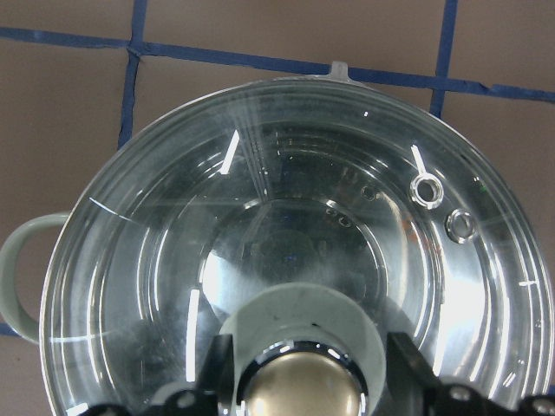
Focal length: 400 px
What's the distance to the surface at (532, 39) from the camera position? Answer: Approximately 31.3 cm
How much extra distance from the camera does the surface at (113, 33) have compared with the surface at (501, 178)? Answer: Approximately 13.2 cm
In terms of distance to the camera, which is greater: the surface at (32, 364) or the surface at (202, 134)? Answer: The surface at (32, 364)
In this photo, does the surface at (199, 395) lie less than 16 cm from the point the shot was taken from? Answer: Yes
Find the distance between the surface at (257, 243) and the camera. Answer: Approximately 22.0 cm
